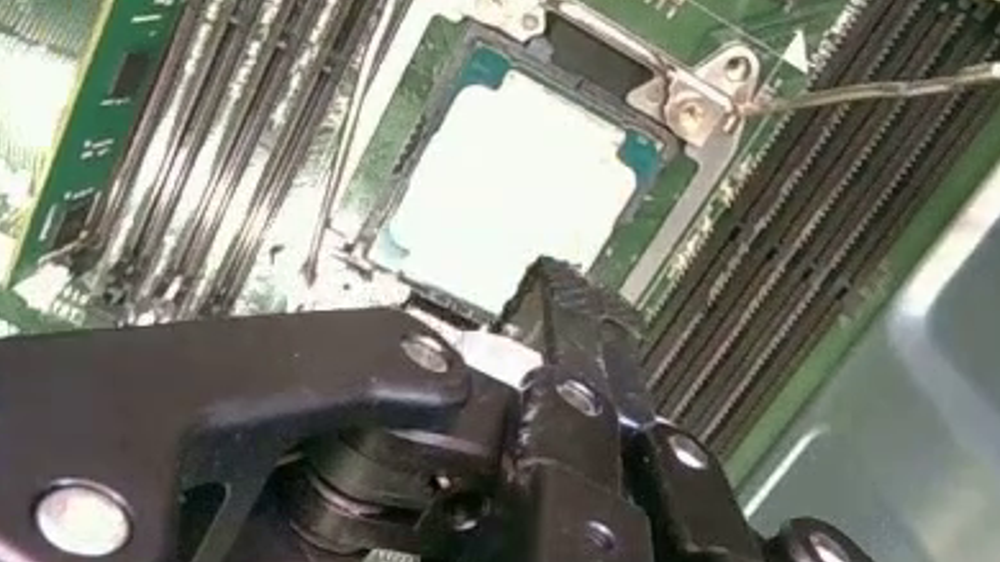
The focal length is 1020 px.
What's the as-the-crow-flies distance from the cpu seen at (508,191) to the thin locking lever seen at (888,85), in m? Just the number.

0.083

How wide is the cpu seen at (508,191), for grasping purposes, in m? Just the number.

0.043

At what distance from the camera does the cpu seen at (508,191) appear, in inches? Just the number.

8.5

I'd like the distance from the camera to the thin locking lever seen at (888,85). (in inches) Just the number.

8.4

